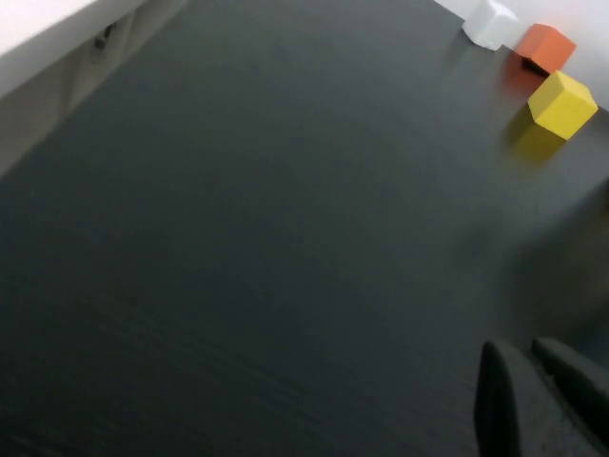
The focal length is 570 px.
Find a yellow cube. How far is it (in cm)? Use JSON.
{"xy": [561, 104], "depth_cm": 48.4}
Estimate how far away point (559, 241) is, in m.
0.360
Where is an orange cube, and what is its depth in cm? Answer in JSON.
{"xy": [544, 46], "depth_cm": 59.8}
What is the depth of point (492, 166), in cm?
39.2
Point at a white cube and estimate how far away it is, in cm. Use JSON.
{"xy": [492, 23], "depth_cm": 55.3}
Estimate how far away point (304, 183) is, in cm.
27.2
